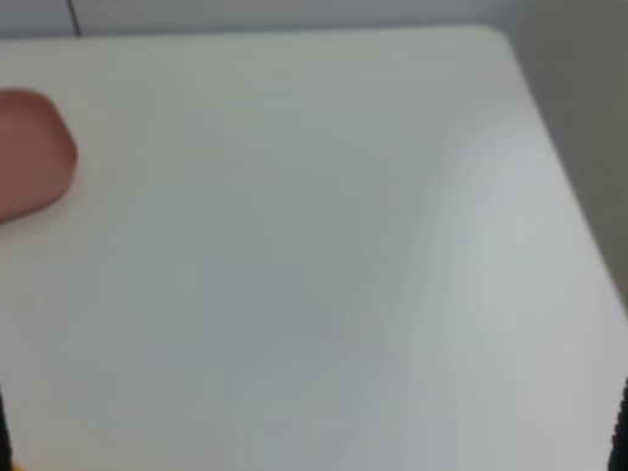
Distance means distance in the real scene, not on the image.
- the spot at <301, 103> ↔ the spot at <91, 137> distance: 16.8 centimeters.
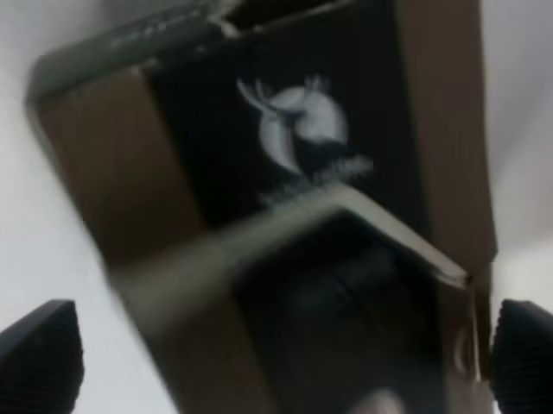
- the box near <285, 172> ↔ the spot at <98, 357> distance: 9.6 centimeters.
